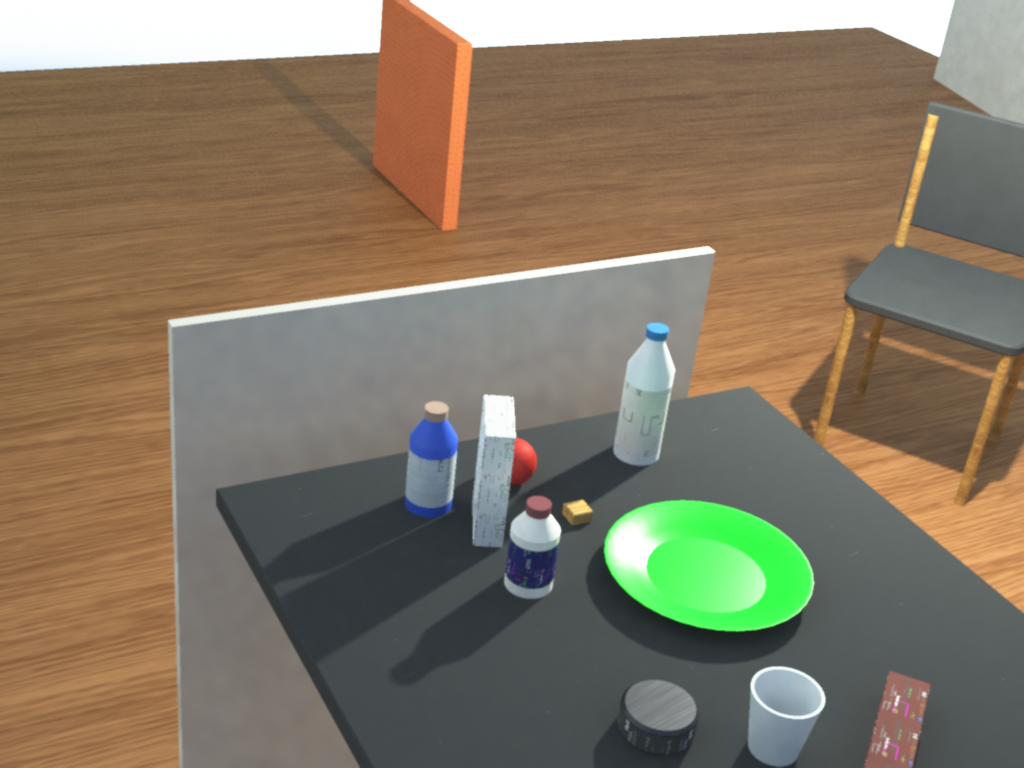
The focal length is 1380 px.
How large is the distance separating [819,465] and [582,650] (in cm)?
57.4

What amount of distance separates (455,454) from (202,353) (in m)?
0.39

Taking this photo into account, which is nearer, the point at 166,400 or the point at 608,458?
the point at 608,458

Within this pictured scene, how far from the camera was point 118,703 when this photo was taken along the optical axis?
101.57 inches

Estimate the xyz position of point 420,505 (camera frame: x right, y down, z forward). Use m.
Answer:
(-0.118, 0.157, 1.786)

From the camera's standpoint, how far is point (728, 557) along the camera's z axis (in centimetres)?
177.8

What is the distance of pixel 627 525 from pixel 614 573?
111 mm

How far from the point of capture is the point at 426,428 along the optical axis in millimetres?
1745

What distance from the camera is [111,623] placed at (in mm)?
2767

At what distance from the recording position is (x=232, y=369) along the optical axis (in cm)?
191.1

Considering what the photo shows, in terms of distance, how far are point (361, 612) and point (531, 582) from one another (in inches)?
8.09

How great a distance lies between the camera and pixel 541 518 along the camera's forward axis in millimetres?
1630

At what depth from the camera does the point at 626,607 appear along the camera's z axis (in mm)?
1676

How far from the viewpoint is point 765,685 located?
58.58 inches

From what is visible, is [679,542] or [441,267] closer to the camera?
[679,542]

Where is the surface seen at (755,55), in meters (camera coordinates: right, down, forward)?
(1.190, -1.605, 6.761)

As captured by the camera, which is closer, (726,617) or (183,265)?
(726,617)
